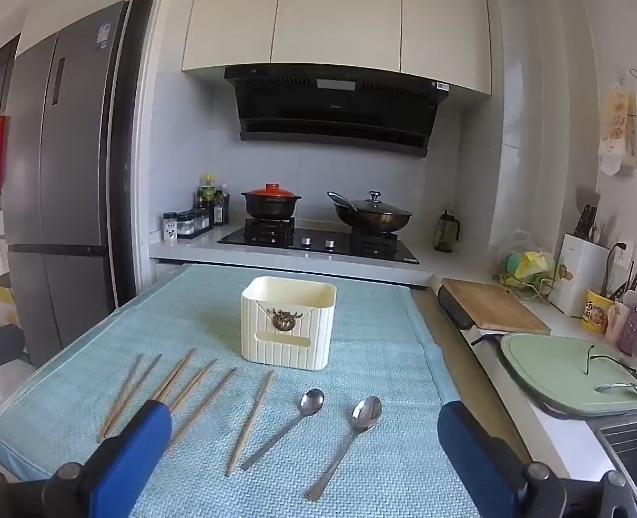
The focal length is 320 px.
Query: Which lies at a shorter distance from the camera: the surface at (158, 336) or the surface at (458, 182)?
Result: surface at (158, 336)
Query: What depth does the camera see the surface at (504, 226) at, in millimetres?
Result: 1060
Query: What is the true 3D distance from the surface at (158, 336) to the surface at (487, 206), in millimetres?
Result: 1171
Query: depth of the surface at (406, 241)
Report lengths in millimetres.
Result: 1576
